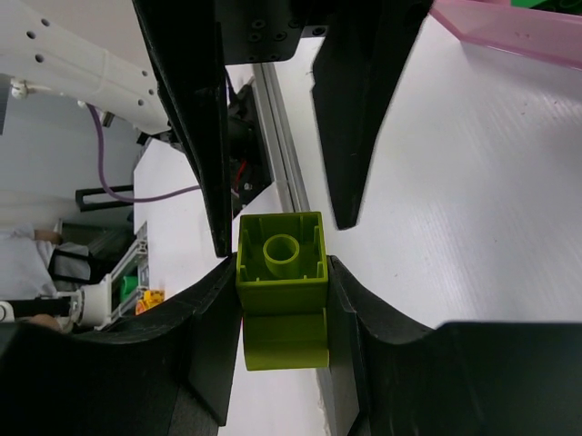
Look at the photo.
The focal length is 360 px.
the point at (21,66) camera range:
32 cm
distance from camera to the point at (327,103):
15 cm
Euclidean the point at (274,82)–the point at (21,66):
31 cm
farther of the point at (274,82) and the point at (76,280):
The point at (76,280)
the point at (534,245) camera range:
25 cm
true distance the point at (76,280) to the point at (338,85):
251 cm
